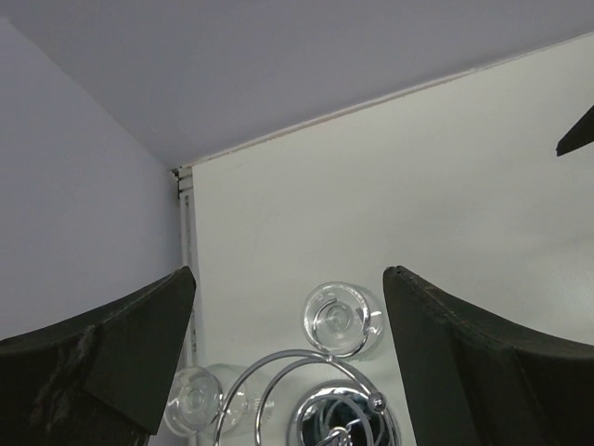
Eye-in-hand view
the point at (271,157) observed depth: 69.3 centimetres
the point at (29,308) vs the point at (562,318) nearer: the point at (29,308)
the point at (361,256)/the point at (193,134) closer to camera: the point at (361,256)
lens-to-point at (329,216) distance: 61.1 centimetres
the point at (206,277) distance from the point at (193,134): 27.3 centimetres
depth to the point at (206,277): 62.3 centimetres
